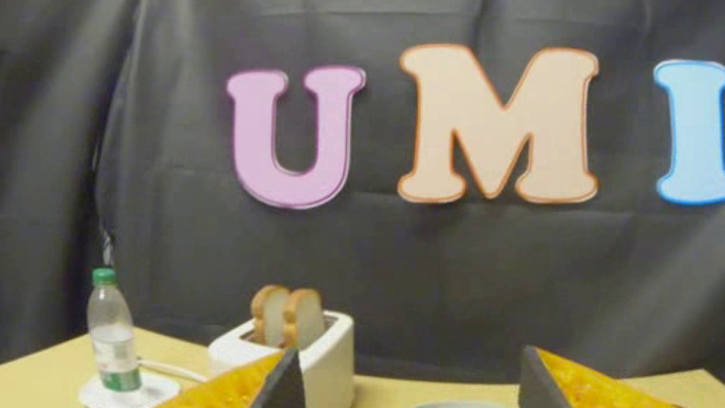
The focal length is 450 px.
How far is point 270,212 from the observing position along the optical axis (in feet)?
2.871

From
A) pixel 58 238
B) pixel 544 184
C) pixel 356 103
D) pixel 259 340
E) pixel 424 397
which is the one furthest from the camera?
pixel 58 238

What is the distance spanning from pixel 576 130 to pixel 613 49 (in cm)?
20.0

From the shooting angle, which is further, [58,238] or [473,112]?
[58,238]

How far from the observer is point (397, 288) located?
79.9 cm

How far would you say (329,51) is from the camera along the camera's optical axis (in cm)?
84.9

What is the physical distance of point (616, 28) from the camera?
0.683 m

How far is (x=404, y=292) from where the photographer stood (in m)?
0.795

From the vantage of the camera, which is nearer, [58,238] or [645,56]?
[645,56]

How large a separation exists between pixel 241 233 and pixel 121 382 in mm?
444

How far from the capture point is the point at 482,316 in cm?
75.3

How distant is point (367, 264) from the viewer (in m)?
0.816

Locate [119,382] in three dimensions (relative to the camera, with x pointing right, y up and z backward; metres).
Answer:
(-0.346, -0.285, -0.520)

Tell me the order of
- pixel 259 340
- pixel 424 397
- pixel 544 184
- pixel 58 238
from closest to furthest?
pixel 259 340 → pixel 424 397 → pixel 544 184 → pixel 58 238

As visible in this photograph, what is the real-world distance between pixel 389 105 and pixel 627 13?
512 mm

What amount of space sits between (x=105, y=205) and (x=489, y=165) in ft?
3.018

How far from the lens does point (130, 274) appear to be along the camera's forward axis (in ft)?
3.176

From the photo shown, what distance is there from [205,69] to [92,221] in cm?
55.3

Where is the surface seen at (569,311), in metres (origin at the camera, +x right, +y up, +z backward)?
(0.349, -0.220, -0.704)

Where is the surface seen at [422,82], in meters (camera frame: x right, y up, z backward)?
(0.106, 0.254, -0.792)

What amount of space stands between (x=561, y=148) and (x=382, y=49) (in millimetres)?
396

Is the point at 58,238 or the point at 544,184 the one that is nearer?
the point at 544,184

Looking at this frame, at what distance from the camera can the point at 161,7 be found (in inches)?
38.84
